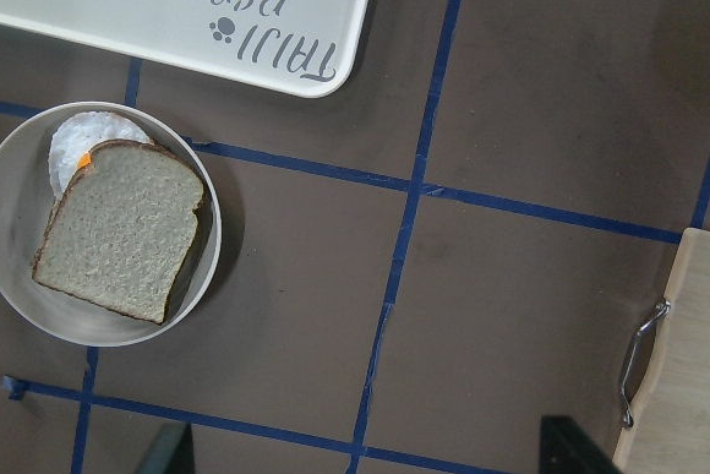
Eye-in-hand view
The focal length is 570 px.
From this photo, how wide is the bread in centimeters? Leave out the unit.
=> 10.4
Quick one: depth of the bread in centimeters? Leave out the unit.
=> 45.7
